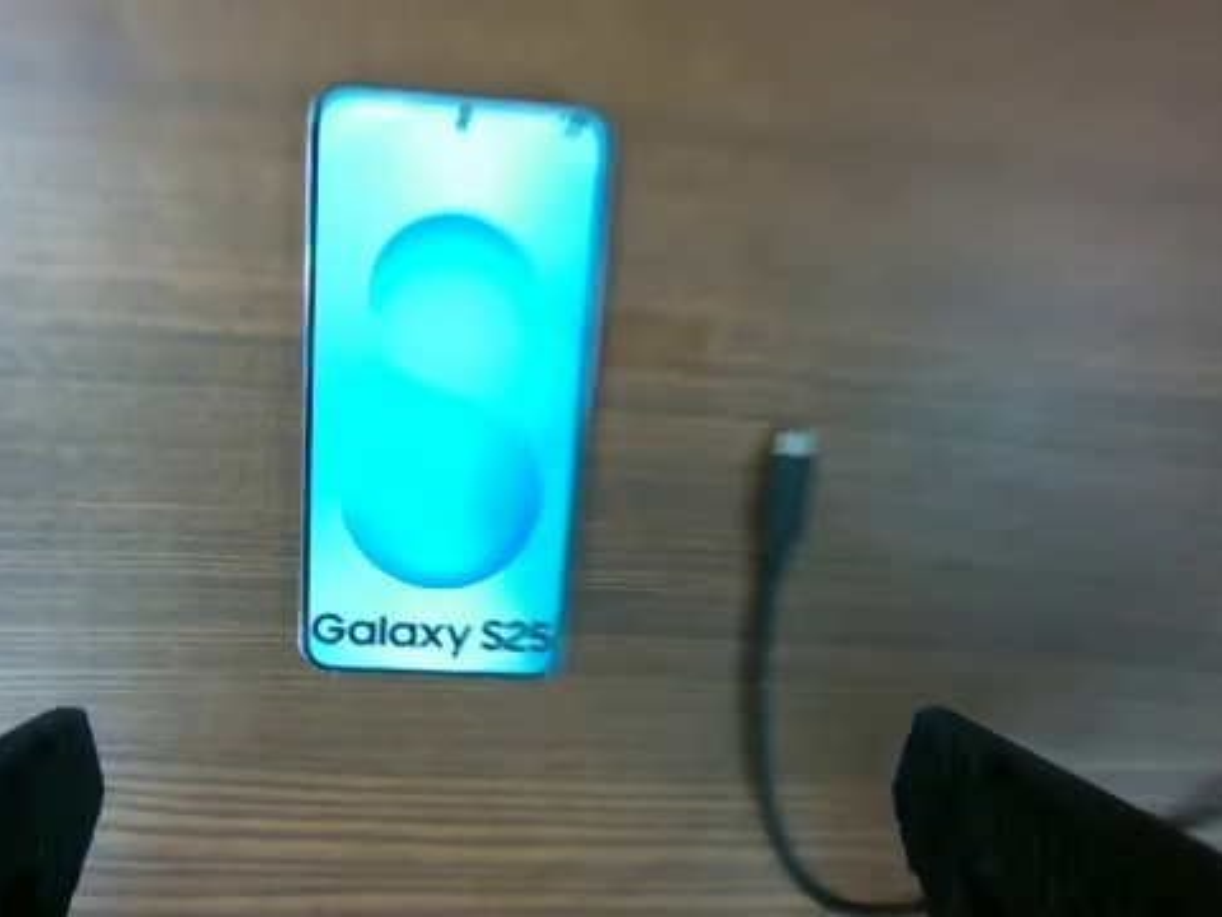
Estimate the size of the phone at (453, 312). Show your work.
Real span ≈ 14.4 cm
Opposite edges: (437, 671), (463, 98)
Span in the image = sqrt((463 - 437)^2 + (671 - 98)^2) = 574 px
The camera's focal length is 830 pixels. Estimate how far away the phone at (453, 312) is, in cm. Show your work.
Depth = focal length * real span / span in the image = 830 * 14.4 / 574 = 20.8 cm
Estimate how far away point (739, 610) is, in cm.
23.6
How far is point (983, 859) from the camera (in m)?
0.081
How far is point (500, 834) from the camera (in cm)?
24.7
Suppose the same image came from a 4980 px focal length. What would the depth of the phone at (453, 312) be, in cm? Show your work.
Depth = focal length * real span / span in the image = 4980 * 14.4 / 574 = 124.9 cm
